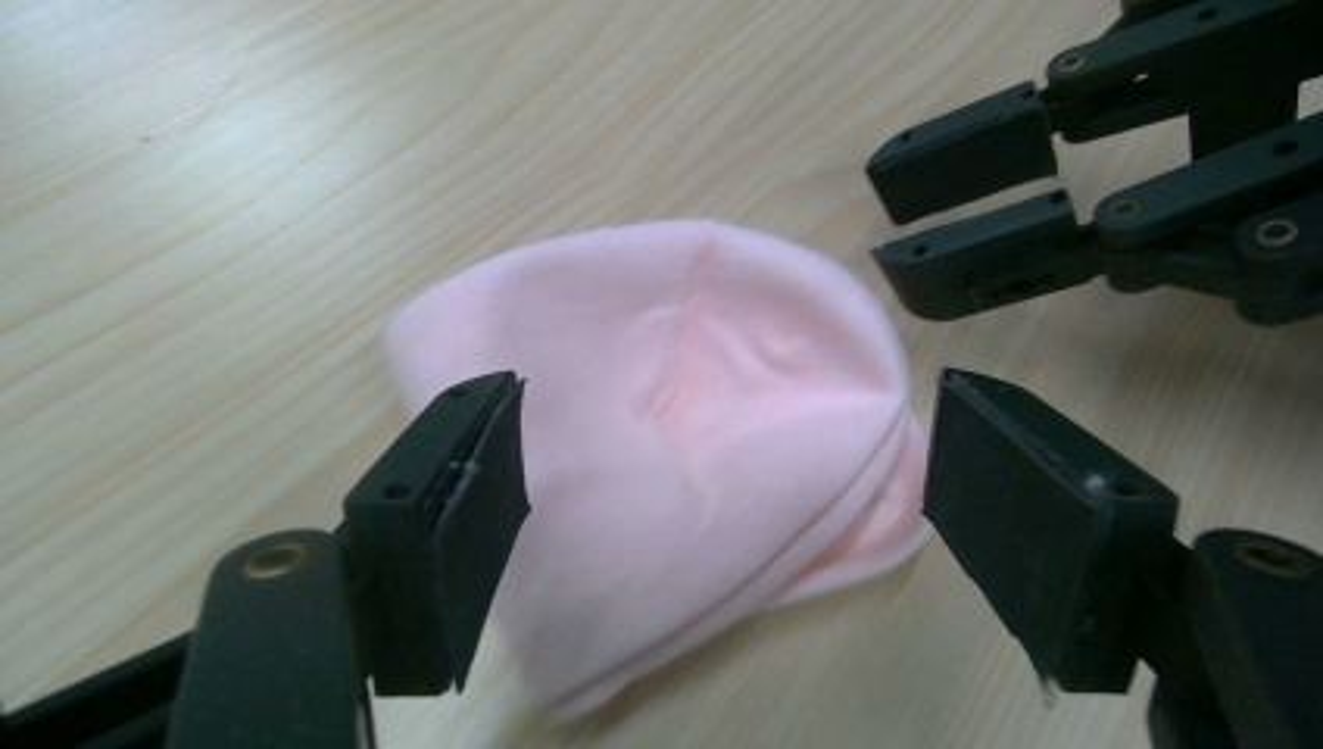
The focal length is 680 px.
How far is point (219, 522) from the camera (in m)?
0.138
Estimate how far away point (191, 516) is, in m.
0.138
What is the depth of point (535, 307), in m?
0.136
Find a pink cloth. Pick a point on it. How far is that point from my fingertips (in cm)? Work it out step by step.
Where the fingertips would meet: at (719, 419), depth ≈ 11.4 cm
Pink cloth: at (722, 435), depth ≈ 13.5 cm
Forward = object depth − fingertip depth = 13.5 − 11.4 = 2.1 cm
Right of the fingertips ≈ 0.2 cm
Down from the fingertips ≈ 0.4 cm
Distance = √(forward² + right² + down²) = √(2.1² + 0.2² + 0.4²) = 2.1 cm
